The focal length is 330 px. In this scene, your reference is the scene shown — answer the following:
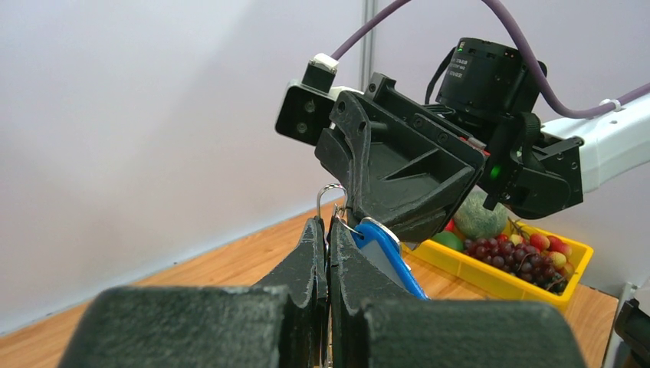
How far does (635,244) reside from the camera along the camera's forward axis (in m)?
0.666

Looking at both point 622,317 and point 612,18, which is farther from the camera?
point 612,18

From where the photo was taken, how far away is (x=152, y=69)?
0.610 m

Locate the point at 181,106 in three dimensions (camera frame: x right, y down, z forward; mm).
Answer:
(-302, -164, 666)

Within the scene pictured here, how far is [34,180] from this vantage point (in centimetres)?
53.5

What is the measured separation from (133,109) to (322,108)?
1.673ft

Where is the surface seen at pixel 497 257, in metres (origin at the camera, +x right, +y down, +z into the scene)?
(0.327, 0.139, 0.649)

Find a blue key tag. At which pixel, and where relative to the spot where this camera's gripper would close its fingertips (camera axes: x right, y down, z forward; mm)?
[389, 253], offset (22, 6, -33)

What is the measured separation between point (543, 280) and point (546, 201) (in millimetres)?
448

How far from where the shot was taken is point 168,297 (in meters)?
0.035

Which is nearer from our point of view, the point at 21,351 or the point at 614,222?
the point at 21,351

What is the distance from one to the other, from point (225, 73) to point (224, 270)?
1.394ft

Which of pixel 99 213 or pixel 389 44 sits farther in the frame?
pixel 389 44

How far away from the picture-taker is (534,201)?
10.49 inches

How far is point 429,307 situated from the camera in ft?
0.113

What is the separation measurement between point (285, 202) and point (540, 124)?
0.745 meters

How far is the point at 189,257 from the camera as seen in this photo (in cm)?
76.6

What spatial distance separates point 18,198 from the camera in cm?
52.7
